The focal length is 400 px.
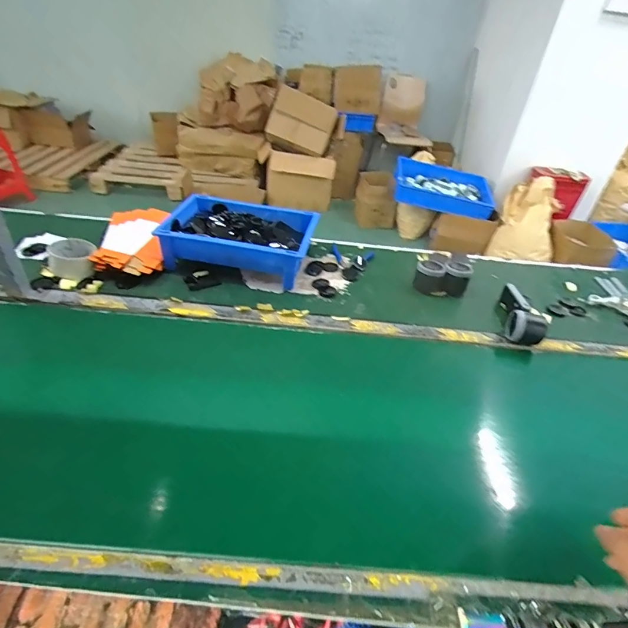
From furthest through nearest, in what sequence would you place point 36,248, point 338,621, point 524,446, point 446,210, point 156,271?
point 446,210, point 36,248, point 156,271, point 524,446, point 338,621

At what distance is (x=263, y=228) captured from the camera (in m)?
0.92

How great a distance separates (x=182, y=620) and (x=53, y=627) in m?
0.11

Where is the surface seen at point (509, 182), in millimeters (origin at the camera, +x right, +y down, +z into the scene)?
(1249, -842, 2583)

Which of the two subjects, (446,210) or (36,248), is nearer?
(36,248)

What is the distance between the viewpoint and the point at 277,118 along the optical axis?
2382 millimetres

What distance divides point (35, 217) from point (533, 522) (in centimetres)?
146.5

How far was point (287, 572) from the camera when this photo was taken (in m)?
0.42

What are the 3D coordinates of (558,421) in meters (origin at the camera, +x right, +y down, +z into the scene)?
(0.450, 0.197, 0.742)

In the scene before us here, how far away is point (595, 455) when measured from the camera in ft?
2.33

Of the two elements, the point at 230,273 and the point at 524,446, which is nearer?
the point at 524,446

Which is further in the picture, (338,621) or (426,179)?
(426,179)

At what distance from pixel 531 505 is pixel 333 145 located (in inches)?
95.03

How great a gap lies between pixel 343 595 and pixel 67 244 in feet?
2.70

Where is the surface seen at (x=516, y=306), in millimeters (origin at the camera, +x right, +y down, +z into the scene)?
(397, -14, 790)

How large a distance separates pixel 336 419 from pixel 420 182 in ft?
6.98

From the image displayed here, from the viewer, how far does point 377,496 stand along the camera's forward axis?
2.199ft

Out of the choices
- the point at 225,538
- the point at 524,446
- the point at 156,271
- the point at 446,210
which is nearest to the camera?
the point at 225,538

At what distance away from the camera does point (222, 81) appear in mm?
2462

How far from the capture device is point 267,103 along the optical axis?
2.59 m

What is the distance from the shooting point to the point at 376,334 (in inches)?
29.68

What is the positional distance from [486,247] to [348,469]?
2124 millimetres

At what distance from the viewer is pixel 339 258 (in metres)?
0.94
